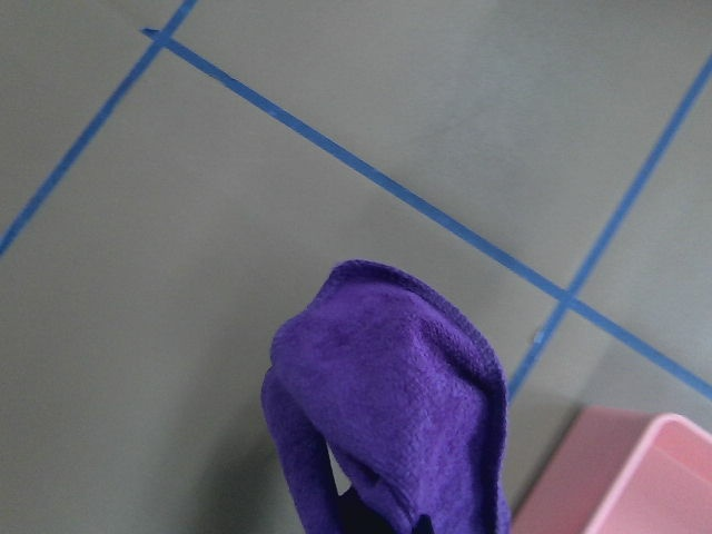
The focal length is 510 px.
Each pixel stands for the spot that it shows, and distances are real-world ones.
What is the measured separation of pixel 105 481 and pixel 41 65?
338 millimetres

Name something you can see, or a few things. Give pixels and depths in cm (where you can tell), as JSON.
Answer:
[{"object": "purple cloth", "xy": [389, 402]}, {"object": "pink bin", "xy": [622, 478], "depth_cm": 32.0}]

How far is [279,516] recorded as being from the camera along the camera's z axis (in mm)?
399

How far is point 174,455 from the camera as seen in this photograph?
15.70 inches

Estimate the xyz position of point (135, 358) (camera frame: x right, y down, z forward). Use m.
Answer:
(-0.174, 0.073, 0.403)

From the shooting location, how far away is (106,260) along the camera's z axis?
0.408 metres

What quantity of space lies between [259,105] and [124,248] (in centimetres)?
16.0

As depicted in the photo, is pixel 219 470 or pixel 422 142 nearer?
pixel 219 470

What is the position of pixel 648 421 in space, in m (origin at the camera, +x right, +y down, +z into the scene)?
(0.186, 0.100, 0.329)

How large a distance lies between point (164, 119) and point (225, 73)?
0.063m

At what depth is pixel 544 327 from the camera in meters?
0.422

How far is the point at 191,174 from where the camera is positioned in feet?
1.374

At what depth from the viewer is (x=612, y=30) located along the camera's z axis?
44.8cm

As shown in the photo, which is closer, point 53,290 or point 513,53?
point 53,290

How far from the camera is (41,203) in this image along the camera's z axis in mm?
411

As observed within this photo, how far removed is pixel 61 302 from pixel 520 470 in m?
0.388

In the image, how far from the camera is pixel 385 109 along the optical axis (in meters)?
0.432

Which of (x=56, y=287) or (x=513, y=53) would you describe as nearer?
(x=56, y=287)
